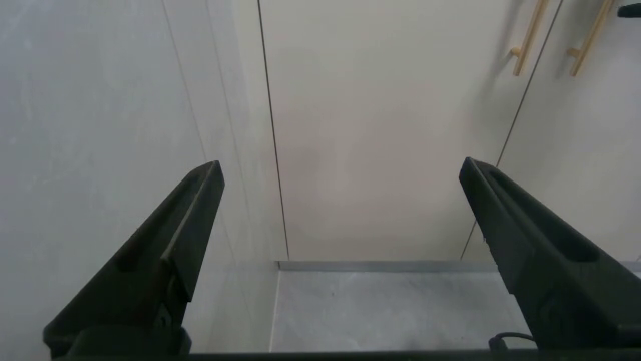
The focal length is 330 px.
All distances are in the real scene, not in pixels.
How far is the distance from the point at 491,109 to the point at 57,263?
0.54 m

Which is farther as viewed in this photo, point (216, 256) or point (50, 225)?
point (216, 256)

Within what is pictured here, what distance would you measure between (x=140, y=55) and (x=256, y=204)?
356mm

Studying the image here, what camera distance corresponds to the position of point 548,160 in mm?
558

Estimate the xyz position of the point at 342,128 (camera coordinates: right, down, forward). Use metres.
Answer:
(0.034, -0.086, 0.507)

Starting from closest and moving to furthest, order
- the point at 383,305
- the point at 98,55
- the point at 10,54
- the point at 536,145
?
the point at 10,54, the point at 98,55, the point at 536,145, the point at 383,305

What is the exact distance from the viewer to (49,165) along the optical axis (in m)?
0.13

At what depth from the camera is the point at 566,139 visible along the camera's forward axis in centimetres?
53.2

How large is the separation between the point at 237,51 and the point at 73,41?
0.952 ft

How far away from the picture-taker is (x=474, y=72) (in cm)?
45.8

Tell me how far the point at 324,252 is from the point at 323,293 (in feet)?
0.49

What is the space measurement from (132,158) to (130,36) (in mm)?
66

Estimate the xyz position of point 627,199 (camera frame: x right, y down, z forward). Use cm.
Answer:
(59.1, 2.8, 61.4)

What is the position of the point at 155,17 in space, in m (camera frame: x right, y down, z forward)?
(-0.101, -0.102, 0.197)

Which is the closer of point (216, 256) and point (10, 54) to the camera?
point (10, 54)

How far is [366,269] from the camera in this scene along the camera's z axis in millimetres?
808

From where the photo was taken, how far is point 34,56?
0.12 metres

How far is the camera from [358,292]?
0.78 metres

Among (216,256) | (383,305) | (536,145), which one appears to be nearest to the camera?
(216,256)

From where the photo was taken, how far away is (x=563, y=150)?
21.47 inches

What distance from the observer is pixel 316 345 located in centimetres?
70.3

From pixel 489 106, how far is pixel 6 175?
21.34 inches

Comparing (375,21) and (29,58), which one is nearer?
(29,58)
